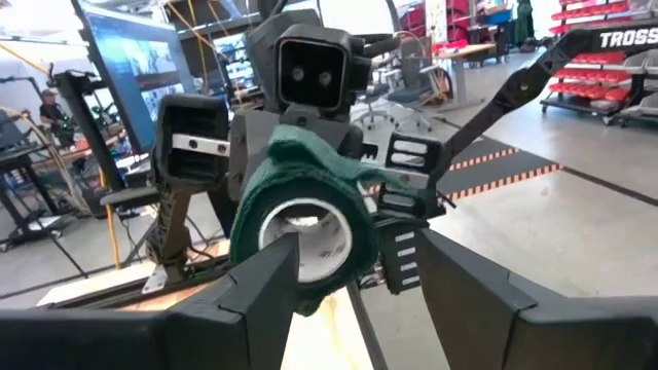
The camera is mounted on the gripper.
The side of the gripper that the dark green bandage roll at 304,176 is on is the left.
